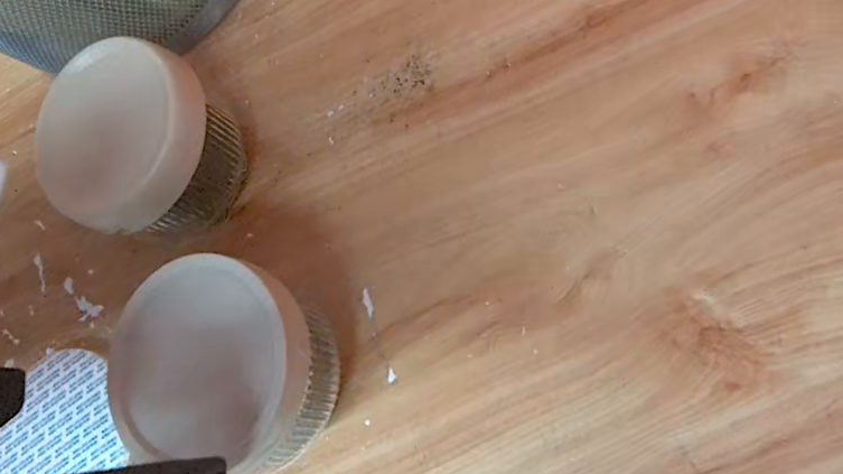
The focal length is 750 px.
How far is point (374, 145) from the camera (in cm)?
37.9
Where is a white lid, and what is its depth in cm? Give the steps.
Position in the image: (133, 177)
Endpoints: (76, 221), (162, 48)
Size in pixels = sqrt((162 - 76)**2 + (221 - 48)**2) = 193 px
Actual size ~ 8.2 cm
Distance from the camera = focal length * actual size / size in pixels = 750 * 8.2 / 193 = 31.9 cm
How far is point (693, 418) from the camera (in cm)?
29.4
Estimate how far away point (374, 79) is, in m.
0.391
